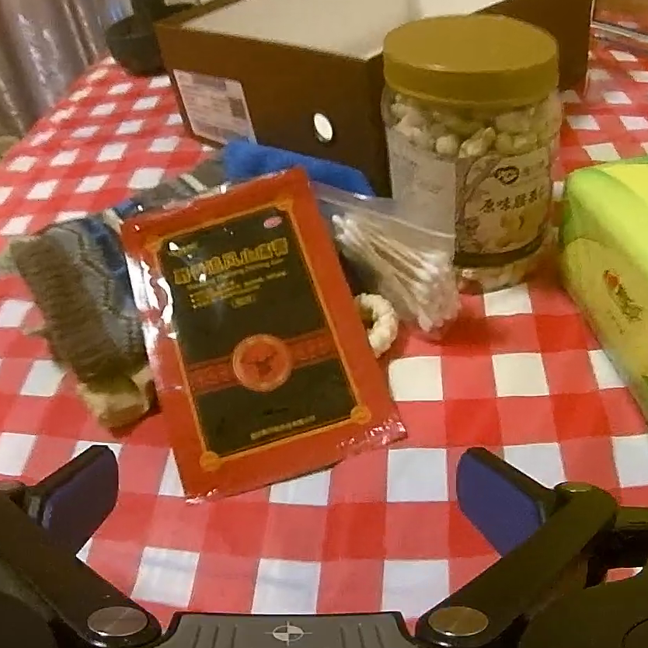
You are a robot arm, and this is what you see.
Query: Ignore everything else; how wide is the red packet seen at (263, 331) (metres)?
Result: About 0.105m across.
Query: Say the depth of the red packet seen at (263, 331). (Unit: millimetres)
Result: 291mm from the camera.
